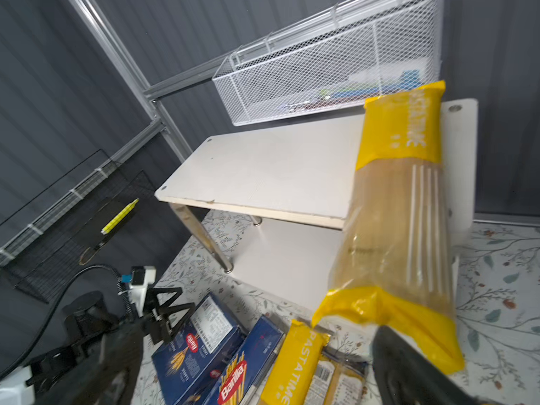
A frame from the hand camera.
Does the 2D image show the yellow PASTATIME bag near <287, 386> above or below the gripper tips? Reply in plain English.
The yellow PASTATIME bag near <287, 386> appears below the gripper tips in the 2D image.
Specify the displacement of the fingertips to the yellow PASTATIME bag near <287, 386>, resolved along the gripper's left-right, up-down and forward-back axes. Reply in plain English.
5.9 centimeters to the right, 39.8 centimeters down and 19.0 centimeters forward in the hand's frame.
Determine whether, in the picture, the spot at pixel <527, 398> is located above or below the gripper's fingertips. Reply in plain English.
In the picture, the spot at pixel <527, 398> is below the gripper's fingertips.
